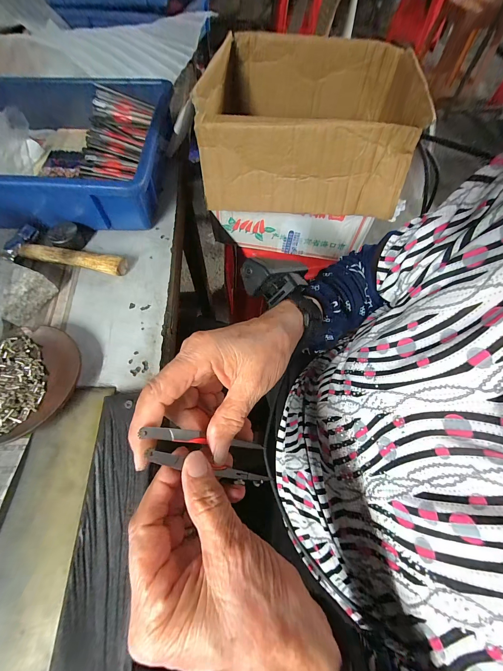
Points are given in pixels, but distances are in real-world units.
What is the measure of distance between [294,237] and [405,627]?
1.636 ft

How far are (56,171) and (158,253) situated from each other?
249mm

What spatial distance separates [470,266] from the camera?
0.179 metres

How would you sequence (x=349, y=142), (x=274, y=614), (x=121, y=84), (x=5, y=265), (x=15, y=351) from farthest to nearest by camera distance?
(x=121, y=84) → (x=349, y=142) → (x=5, y=265) → (x=15, y=351) → (x=274, y=614)

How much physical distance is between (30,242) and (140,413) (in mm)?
330

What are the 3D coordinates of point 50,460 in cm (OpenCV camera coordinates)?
(-17.2, 10.7, 22.6)

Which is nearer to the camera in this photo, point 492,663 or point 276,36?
point 492,663

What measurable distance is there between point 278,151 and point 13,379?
1.308 feet

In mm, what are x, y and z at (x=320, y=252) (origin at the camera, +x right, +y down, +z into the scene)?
(136, -163, 519)

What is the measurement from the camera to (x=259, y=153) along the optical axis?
355 mm

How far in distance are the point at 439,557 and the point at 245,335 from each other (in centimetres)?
17.7

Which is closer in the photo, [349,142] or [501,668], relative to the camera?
[501,668]

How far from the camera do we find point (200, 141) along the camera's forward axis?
354mm

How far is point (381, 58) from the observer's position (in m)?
0.440

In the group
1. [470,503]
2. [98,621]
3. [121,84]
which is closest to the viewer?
[470,503]

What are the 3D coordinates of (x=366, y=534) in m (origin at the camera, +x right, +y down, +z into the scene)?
(0.089, 0.154, 0.205)

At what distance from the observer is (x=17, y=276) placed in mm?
287

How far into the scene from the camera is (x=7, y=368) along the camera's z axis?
10.05 inches

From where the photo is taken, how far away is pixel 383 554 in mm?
189

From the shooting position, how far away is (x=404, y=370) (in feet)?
0.638

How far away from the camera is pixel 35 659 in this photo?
17.2 centimetres

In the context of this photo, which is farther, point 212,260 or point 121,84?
point 212,260

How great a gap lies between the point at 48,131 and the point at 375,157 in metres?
0.543
